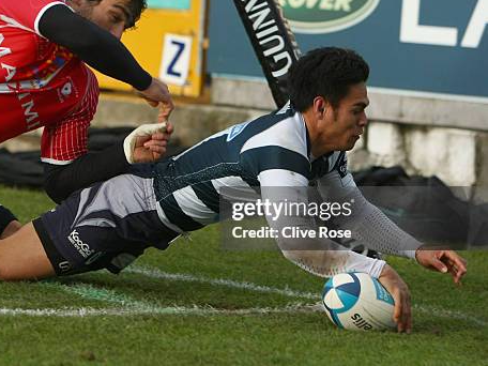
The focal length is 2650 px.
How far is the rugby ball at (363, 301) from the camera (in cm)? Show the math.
Endpoints: (322, 301), (394, 301)
Actual span ≈ 26.9 cm
Apparent span = 394 - 322 = 72 px
Depth = focal length · actual span / apparent span = 2650 · 26.9 / 72 = 990.1 cm
